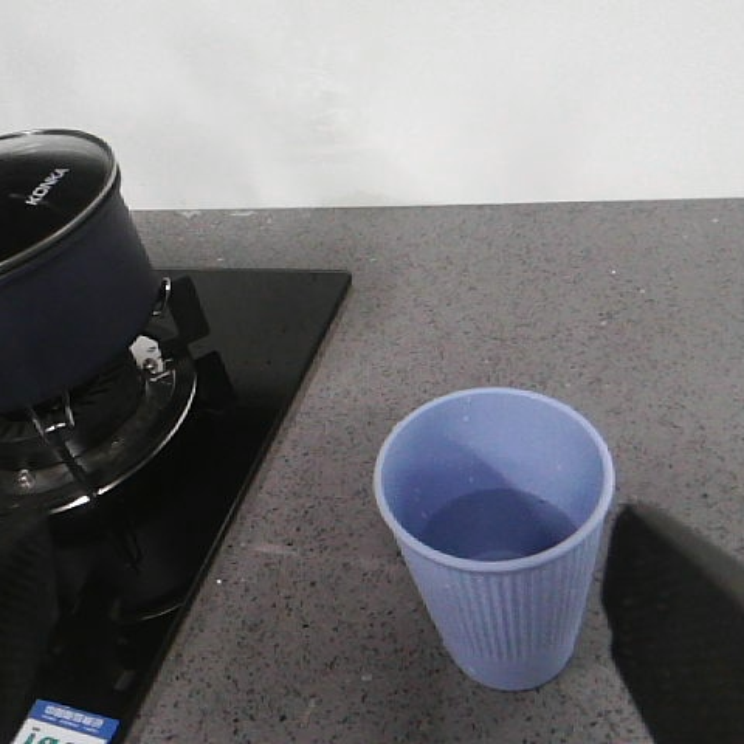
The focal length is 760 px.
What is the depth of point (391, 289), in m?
0.553
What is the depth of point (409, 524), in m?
0.296
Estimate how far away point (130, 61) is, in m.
0.625
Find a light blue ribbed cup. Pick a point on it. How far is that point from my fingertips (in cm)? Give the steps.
Where the fingertips would meet: at (345, 562), depth ≈ 11.7 cm
Light blue ribbed cup: at (506, 613), depth ≈ 26.1 cm
Ahead = object depth - fingertip depth = 26.1 - 11.7 = 14.4 cm
Right of the fingertips ≈ 5.6 cm
Down from the fingertips ≈ 5.6 cm
Total distance = √(ahead² + right² + down²) = √(14.4² + 5.6² + 5.6²) = 16.4 cm
